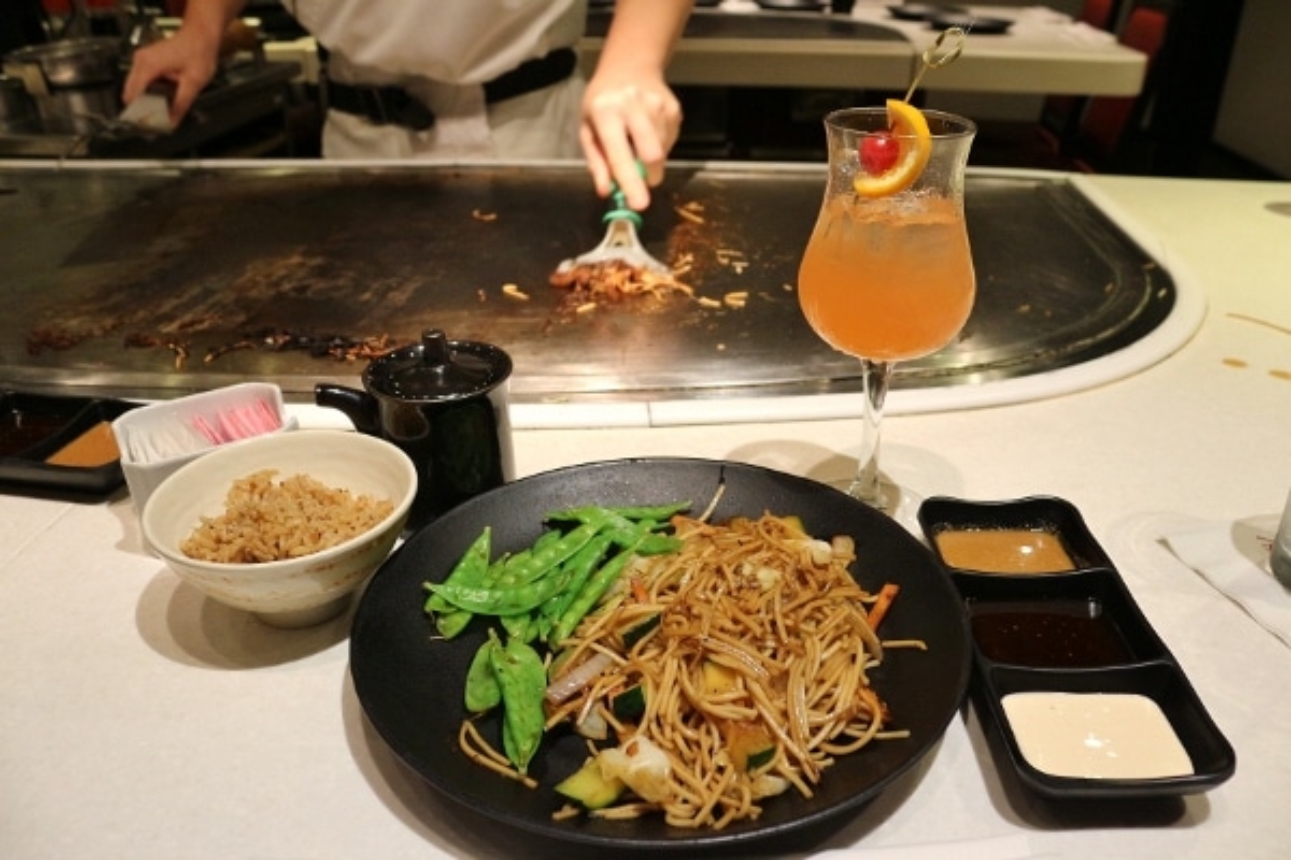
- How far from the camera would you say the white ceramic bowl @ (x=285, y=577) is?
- 57.9 centimeters
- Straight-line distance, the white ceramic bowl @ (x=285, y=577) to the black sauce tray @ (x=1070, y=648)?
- 33.3 centimeters
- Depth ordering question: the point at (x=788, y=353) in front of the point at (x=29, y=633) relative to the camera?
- No
